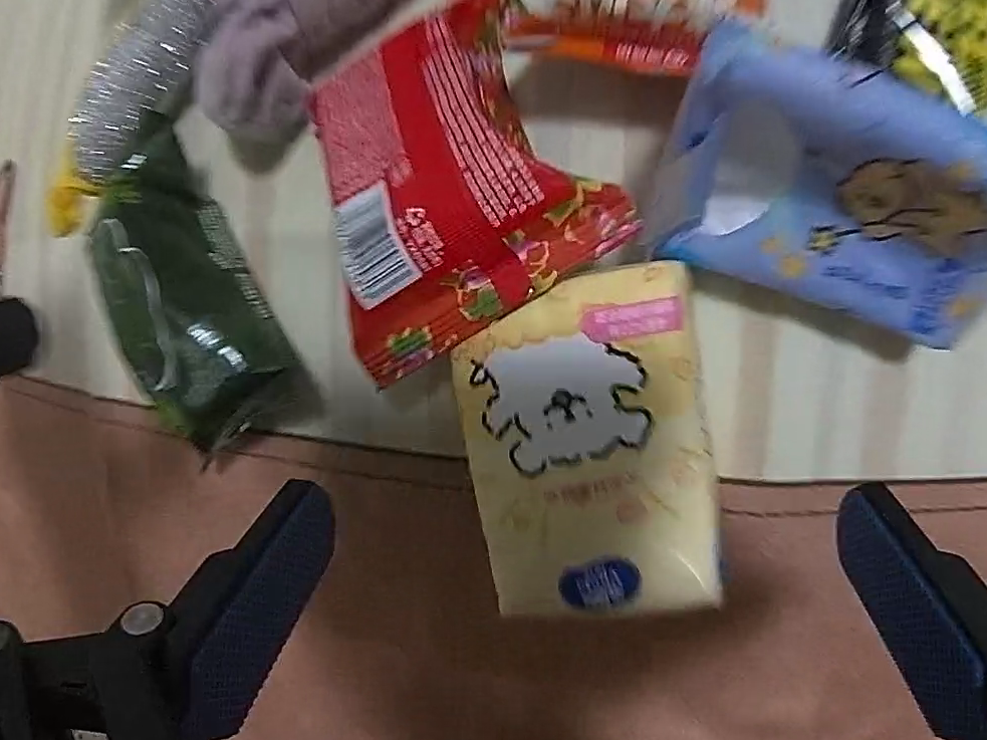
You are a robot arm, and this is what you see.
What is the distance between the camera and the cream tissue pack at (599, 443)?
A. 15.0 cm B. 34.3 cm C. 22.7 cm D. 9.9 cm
A
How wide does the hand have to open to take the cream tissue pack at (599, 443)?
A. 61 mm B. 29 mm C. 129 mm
A
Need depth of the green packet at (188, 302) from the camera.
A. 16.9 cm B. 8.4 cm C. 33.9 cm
A
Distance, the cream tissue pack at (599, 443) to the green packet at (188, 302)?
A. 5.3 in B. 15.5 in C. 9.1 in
A
